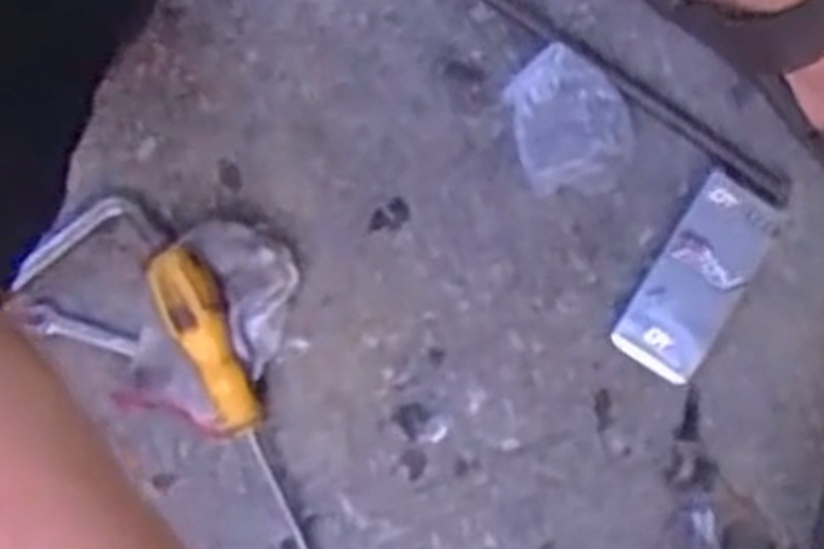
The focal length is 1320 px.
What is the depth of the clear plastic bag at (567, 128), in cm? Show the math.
Opposite edges: (552, 42), (552, 194)
True size ≈ 9.7 cm
Size in pixels = 194 − 42 = 152 px
Depth = focal length × true size ÷ size in pixels = 1320 × 9.7 ÷ 152 = 84.2 cm
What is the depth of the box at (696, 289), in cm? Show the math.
Opposite edges: (750, 191), (642, 366)
True size ≈ 12.9 cm
Size in pixels = √((750 − 642)² + (366 − 191)²) = 206 px
Depth = focal length × true size ÷ size in pixels = 1320 × 12.9 ÷ 206 = 82.7 cm
